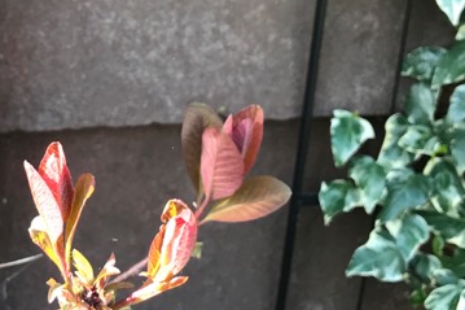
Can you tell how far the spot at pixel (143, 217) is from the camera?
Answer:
~4.4 ft.
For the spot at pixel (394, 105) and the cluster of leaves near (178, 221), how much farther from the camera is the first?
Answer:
~1.6 ft.
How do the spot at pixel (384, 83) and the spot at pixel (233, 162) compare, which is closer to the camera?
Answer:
The spot at pixel (233, 162).
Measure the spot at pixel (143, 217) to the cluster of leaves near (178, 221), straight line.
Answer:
~1.6 ft.
